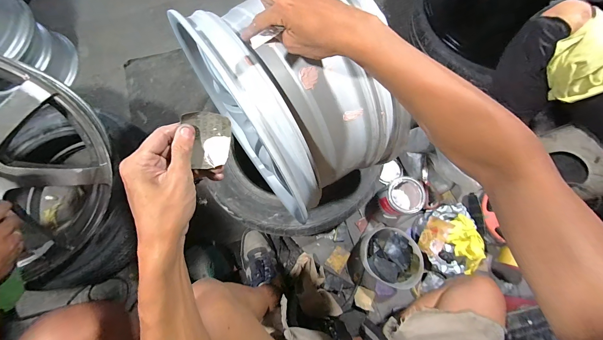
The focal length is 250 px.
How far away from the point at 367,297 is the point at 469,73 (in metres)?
0.768

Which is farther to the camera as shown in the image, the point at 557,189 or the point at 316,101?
the point at 316,101

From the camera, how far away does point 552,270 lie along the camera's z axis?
0.690 feet

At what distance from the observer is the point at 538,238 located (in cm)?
22.8

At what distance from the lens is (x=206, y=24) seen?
14.40 inches

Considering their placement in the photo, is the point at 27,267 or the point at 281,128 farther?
the point at 27,267

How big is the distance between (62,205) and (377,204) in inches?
40.74

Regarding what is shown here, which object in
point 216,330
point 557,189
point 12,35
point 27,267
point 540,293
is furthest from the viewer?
point 12,35

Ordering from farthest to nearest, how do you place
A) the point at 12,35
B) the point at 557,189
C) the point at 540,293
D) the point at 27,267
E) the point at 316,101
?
the point at 12,35
the point at 27,267
the point at 316,101
the point at 557,189
the point at 540,293

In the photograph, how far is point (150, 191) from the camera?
0.245 m

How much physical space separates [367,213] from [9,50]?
3.782 ft

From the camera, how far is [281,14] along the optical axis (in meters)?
0.303

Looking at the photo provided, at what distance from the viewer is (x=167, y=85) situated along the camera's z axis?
972 mm

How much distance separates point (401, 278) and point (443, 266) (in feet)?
0.464

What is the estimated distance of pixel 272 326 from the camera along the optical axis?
0.599 meters

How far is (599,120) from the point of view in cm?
60.4

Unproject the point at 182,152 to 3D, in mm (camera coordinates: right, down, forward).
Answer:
(-128, -19, 272)

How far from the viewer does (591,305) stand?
0.615 feet

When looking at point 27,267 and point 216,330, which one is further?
point 27,267

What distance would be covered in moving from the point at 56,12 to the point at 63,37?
0.208 metres

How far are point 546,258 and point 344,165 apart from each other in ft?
0.994

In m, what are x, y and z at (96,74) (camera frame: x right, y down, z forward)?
(-0.759, -0.352, 0.942)

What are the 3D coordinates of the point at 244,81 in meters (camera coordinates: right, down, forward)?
(-0.074, -0.115, 0.333)
